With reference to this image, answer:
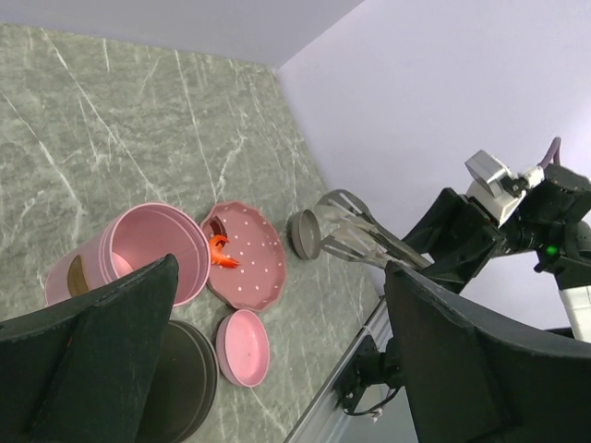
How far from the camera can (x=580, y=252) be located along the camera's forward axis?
0.429 metres

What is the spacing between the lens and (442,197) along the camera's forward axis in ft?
1.445

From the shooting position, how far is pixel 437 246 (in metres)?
0.469

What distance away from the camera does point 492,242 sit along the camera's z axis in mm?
396

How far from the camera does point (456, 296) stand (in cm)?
10.2

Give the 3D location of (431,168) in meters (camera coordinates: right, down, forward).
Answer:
(0.336, -0.136, 0.882)

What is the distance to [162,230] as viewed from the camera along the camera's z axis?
39.8 centimetres

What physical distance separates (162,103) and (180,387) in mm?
472

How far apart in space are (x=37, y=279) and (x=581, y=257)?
0.626 meters

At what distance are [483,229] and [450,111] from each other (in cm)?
52.1

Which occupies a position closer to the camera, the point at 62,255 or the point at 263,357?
the point at 62,255

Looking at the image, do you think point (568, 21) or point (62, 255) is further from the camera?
point (568, 21)

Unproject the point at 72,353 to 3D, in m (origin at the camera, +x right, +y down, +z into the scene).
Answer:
(-0.050, 0.029, 0.080)

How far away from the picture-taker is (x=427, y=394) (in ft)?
0.326

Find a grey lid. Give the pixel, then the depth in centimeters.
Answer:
(305,235), 80.3 centimeters

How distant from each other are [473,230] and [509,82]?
520 millimetres

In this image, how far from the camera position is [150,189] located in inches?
21.31

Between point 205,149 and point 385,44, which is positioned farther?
point 385,44
